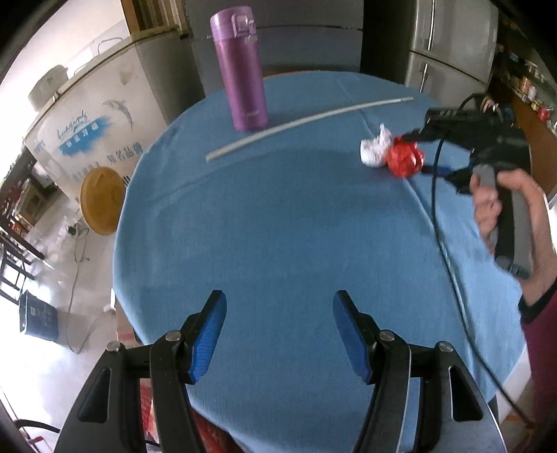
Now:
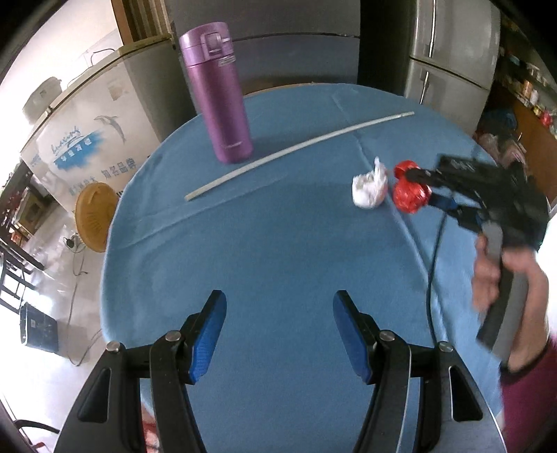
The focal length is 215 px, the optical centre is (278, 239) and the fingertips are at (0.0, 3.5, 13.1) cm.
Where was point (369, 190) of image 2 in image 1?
[375, 150]
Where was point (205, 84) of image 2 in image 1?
[230, 59]
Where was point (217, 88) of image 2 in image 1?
[240, 62]
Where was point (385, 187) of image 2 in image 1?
[389, 149]
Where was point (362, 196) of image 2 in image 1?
[369, 155]
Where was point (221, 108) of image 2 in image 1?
[243, 80]
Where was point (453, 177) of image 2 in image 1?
[440, 124]
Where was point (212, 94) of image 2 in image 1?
[236, 68]
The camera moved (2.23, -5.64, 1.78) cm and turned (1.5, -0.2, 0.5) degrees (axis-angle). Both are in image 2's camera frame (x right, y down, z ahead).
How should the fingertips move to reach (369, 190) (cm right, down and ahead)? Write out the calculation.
Match in image 1: (375, 150)
Lens distortion: too large to triangulate
Estimated depth ≈ 24.4 cm
Right of the camera ≈ 11.3 cm
Down from the camera ≈ -6.2 cm
From the fingertips = (right, down, depth) − fingertips = (11.3, -6.2, 24.4) − (0.0, 3.5, 13.1) = (11.3, -9.7, 11.3) cm
Is that point where the fingertips would close? no
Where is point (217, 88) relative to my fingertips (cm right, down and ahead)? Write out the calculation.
Match in image 1: (240, 62)
Lens distortion: too large to triangulate
Estimated depth ≈ 21.8 cm
Right of the camera ≈ -7.9 cm
Down from the camera ≈ -19.5 cm
From the fingertips = (right, down, depth) − fingertips = (-7.9, -19.5, 21.8) − (0.0, 3.5, 13.1) = (-7.9, -23.0, 8.7) cm
Is that point where the fingertips would close? no
